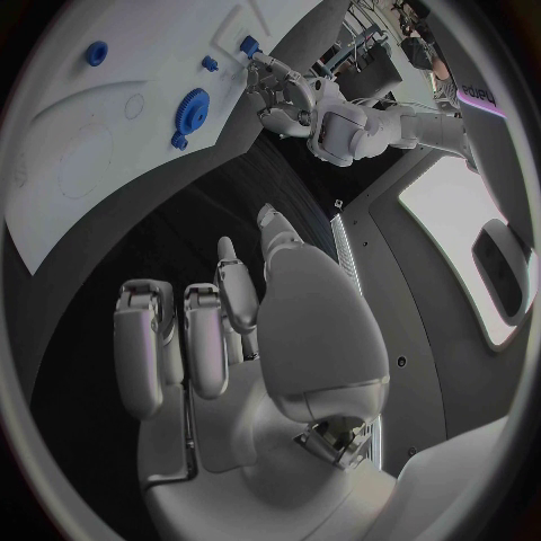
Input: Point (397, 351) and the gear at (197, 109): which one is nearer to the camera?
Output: It's the gear at (197, 109).
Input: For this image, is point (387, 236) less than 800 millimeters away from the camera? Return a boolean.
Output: false
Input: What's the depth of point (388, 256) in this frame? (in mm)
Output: The camera is 1611 millimeters from point (388, 256).
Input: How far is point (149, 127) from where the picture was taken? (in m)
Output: 0.120 meters.
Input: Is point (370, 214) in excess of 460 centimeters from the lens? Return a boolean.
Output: false
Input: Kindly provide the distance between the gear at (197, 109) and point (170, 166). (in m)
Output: They're about 0.125 meters apart.
